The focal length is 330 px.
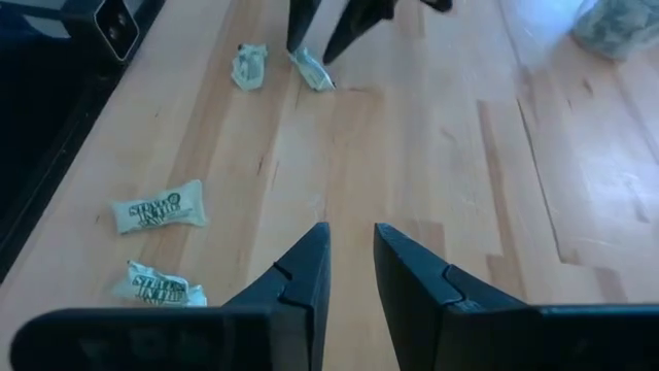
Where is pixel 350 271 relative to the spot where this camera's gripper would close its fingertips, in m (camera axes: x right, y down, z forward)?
(0.005, 0.040, 0.114)

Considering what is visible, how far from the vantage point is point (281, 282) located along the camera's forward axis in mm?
67

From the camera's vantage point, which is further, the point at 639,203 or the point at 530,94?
the point at 530,94

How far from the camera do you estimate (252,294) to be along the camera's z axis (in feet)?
0.206

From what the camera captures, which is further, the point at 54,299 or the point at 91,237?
the point at 91,237

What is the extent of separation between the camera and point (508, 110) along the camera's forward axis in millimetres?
316

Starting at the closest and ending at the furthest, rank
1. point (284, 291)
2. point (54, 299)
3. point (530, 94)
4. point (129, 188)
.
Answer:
point (284, 291), point (54, 299), point (129, 188), point (530, 94)

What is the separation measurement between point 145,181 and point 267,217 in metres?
0.091

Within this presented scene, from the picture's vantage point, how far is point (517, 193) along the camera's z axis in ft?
0.887

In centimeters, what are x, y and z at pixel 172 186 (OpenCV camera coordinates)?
(-11.1, 0.1, 24.0)

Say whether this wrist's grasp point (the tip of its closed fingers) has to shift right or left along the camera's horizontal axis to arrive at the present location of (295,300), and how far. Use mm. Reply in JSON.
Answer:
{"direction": "left", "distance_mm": 16}

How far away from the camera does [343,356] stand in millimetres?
197

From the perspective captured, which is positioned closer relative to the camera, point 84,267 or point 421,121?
point 84,267

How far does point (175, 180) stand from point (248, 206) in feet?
0.187

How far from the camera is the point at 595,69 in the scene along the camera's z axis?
14.29 inches

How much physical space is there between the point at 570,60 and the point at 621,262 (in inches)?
9.18

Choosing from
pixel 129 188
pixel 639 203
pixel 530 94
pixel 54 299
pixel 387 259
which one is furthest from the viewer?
pixel 530 94

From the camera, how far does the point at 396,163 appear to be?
272 mm

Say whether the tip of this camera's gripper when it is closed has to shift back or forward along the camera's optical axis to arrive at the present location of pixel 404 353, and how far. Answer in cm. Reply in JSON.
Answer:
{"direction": "back", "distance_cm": 2.7}

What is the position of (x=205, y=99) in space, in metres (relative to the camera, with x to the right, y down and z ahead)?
(-0.103, -0.071, 0.282)

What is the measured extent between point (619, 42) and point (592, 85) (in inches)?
2.45

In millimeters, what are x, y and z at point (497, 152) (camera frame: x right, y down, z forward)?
(148, -28, 289)

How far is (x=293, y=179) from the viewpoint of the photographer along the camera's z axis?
0.254m

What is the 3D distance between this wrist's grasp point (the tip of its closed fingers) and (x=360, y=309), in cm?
12.0

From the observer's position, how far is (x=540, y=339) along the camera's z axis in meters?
0.040

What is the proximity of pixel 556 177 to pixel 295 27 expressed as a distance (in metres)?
0.258

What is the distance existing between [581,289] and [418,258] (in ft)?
0.746
